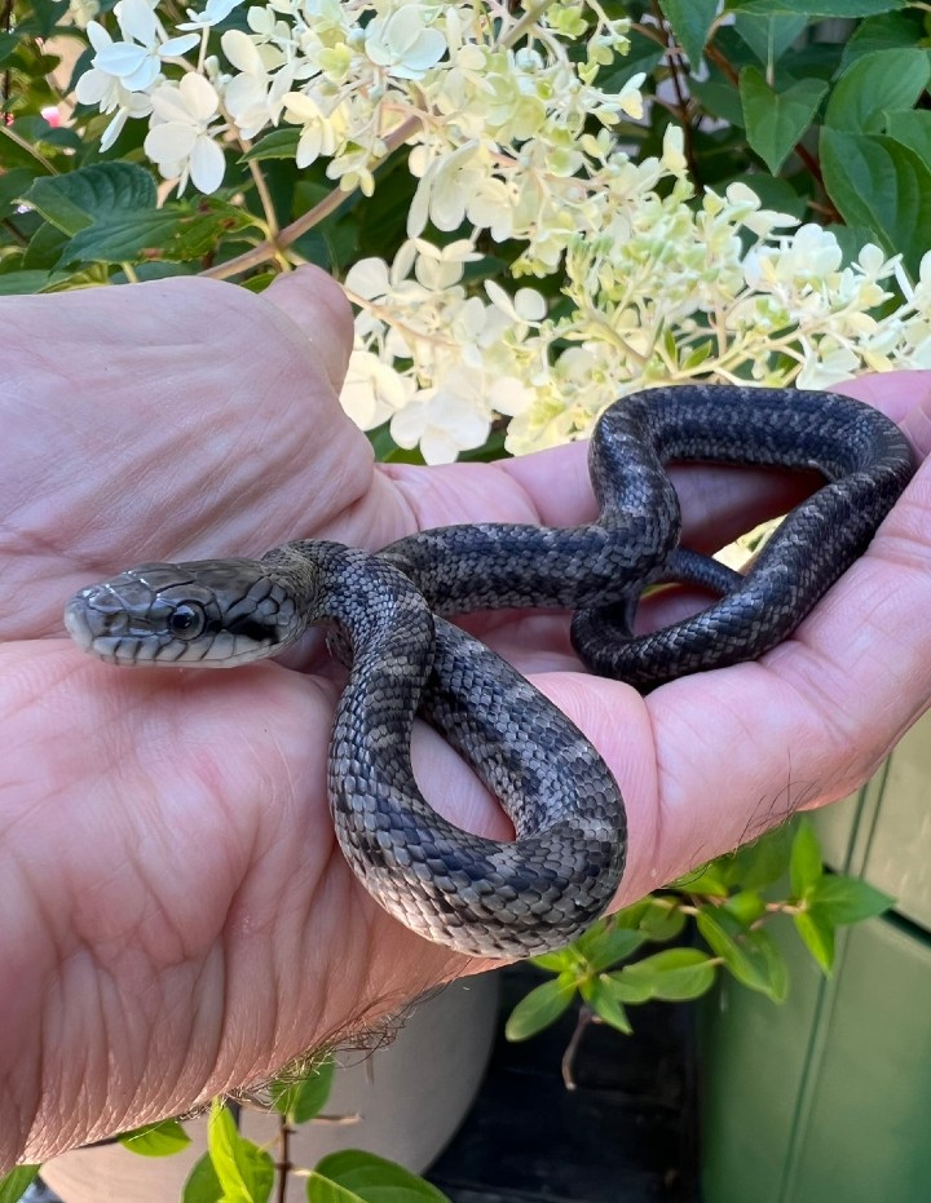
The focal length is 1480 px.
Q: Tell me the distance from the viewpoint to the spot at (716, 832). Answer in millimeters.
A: It's 243 mm away.
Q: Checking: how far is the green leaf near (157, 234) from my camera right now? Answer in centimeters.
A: Depth: 24.0 cm.
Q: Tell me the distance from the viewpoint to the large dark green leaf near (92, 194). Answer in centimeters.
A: Approximately 24.0 cm.
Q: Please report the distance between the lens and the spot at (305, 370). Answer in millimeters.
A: Roughly 271 mm from the viewpoint.
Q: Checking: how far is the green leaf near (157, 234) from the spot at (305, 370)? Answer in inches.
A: The distance is about 1.6 in.
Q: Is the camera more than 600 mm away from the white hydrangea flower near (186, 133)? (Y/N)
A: N.
